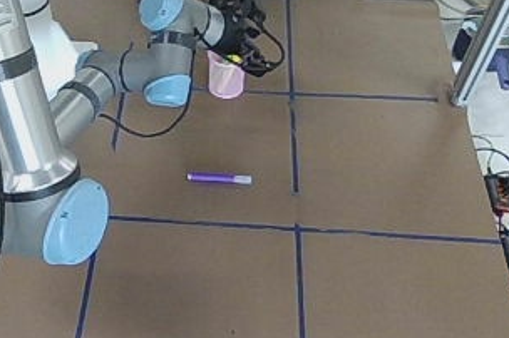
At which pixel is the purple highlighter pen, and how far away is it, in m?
(211, 178), 1.308 m
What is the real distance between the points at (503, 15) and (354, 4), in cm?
53.6
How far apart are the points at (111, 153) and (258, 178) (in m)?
0.326
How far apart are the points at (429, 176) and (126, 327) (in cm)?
72.5
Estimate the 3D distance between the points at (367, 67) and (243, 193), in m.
0.518
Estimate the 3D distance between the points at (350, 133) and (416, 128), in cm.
15.2
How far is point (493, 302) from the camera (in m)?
1.145
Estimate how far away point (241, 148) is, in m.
1.367
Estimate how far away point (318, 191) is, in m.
1.301
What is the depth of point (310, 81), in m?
1.502
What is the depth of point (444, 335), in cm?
110.9
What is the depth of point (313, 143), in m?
1.382
